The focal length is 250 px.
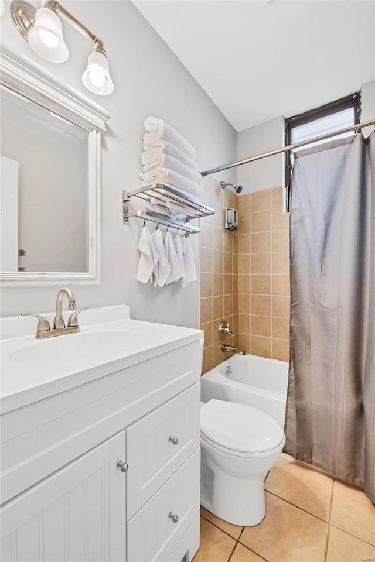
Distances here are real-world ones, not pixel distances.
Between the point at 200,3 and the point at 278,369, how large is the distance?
2.48m

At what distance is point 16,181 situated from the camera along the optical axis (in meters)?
0.88

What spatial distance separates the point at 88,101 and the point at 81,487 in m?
1.32

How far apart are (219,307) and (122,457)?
1.56 metres

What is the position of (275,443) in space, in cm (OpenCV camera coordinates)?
(40, 73, 112)

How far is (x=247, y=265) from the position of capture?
2.45m

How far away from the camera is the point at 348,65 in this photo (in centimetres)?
174

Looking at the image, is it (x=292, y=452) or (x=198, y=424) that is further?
(x=292, y=452)

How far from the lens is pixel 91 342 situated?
0.95 metres

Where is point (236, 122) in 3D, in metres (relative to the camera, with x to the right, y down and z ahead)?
(0.46, -1.50, 2.36)

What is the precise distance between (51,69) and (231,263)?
180 cm

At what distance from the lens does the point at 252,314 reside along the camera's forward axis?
7.92 feet

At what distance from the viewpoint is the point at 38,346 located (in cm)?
80

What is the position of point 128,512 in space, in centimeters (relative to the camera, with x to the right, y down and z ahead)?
(-16, 63, 69)

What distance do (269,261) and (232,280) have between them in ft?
1.26

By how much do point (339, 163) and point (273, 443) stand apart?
57.9 inches

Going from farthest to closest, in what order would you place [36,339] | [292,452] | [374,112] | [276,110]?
[276,110] → [374,112] → [292,452] → [36,339]

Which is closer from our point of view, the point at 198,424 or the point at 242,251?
the point at 198,424

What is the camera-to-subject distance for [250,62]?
5.63 ft

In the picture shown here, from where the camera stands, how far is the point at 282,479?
1.43 metres

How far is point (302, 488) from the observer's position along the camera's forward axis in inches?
53.9

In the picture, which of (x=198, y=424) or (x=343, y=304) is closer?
(x=198, y=424)

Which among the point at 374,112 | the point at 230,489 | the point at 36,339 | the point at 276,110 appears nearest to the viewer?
the point at 36,339
